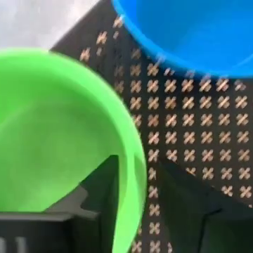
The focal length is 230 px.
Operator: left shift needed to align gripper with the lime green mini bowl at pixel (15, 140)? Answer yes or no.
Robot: yes
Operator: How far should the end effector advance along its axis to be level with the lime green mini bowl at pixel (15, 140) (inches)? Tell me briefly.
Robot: Estimated 1.8 inches.
